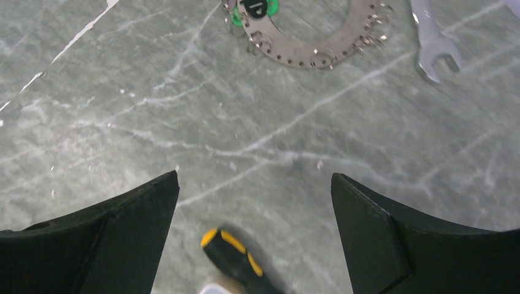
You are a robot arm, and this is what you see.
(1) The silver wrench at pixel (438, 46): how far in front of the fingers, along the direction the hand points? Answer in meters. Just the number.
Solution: 0.164
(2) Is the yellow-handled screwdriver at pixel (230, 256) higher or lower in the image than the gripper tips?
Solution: lower
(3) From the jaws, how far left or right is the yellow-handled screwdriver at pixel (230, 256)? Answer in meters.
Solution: left 0.025
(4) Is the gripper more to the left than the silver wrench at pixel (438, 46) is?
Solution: yep
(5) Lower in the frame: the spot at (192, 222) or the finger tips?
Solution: the spot at (192, 222)
